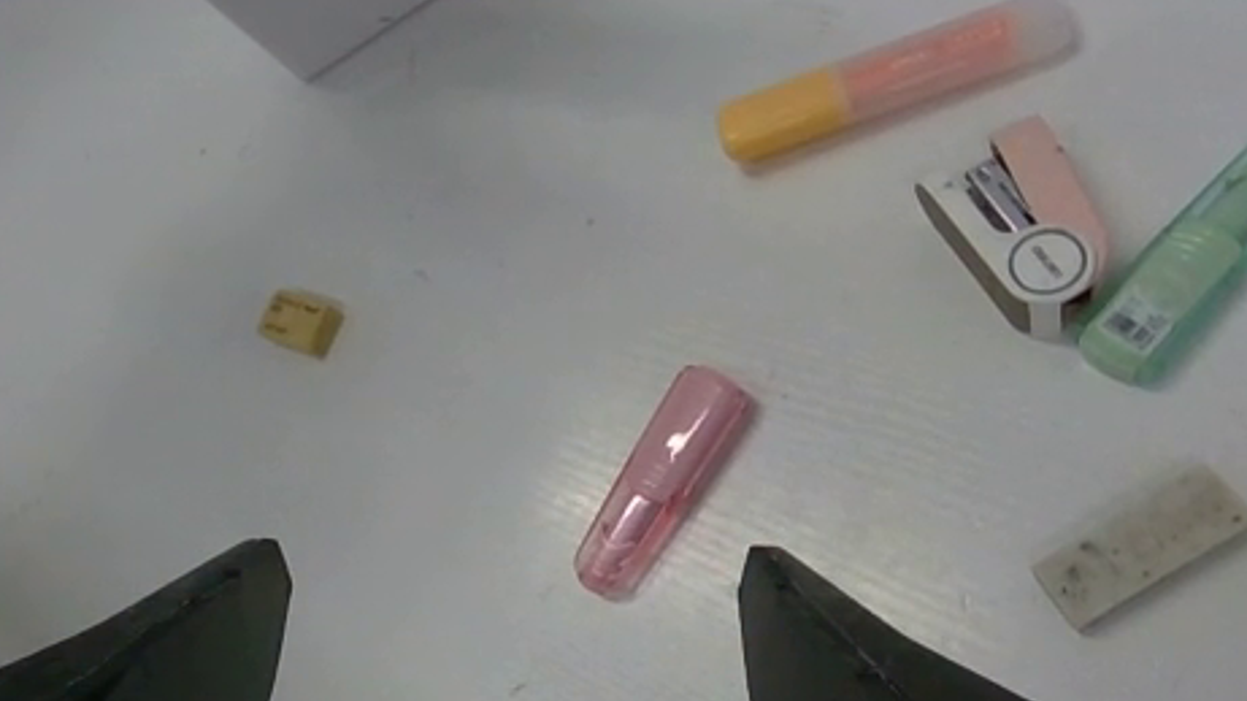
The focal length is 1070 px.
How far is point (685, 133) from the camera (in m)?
0.41
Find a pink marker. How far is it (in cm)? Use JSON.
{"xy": [691, 439], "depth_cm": 35.4}
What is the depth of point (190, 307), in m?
0.50
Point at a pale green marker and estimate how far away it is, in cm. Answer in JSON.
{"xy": [1178, 285], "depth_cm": 30.0}
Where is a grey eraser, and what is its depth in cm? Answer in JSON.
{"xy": [1188, 515], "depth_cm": 28.4}
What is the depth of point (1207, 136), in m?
0.32
